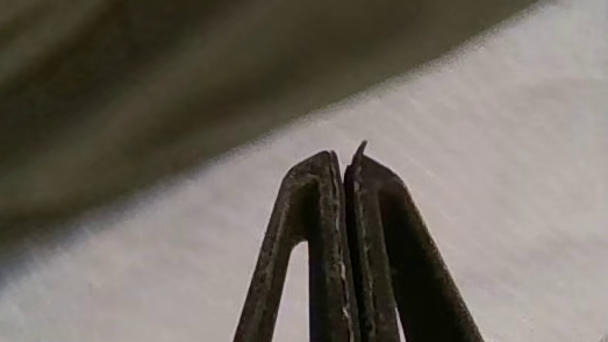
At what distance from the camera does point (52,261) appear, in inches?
7
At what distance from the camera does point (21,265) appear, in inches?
7
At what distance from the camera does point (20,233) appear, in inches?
6
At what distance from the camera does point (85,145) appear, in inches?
6
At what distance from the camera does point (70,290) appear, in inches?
7
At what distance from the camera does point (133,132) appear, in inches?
6
